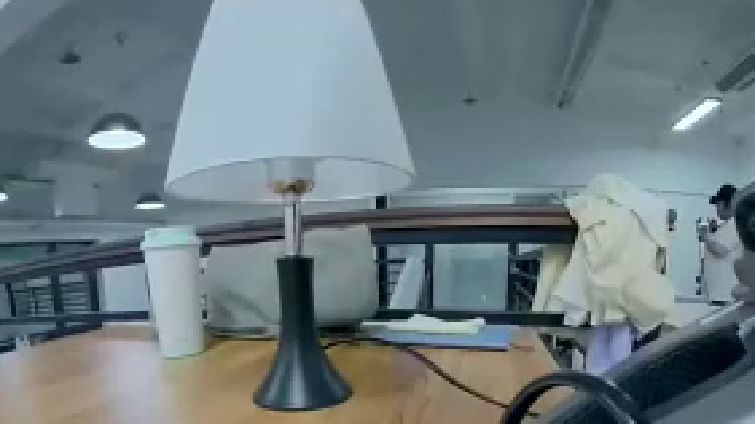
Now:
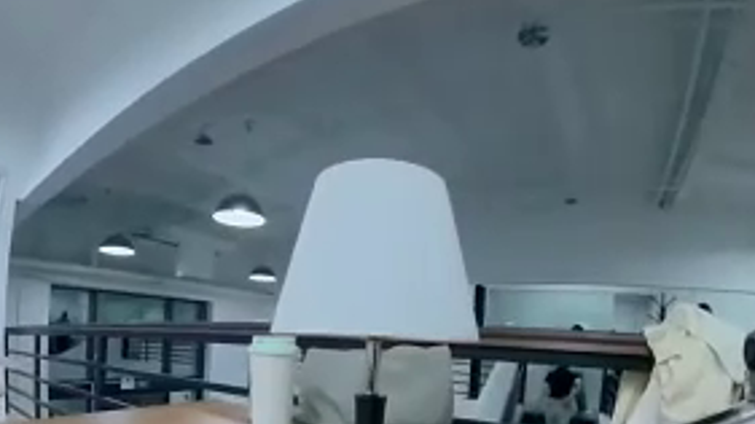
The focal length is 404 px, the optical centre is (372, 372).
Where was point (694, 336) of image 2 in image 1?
[617, 203]
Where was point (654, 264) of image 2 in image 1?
[552, 163]
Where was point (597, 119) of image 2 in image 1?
[497, 15]
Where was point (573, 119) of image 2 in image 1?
[472, 15]
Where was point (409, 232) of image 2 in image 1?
[327, 48]
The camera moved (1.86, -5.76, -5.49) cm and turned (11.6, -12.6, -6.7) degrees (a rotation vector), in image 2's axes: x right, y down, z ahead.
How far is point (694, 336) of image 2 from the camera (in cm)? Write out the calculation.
Same point in image 1: (617, 203)
Lens distortion: too large to triangulate
Depth by eye: about 63.7 cm
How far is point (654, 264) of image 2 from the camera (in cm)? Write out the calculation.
Same point in image 1: (552, 163)
Lens distortion: too large to triangulate
Depth by eye: about 477.4 cm
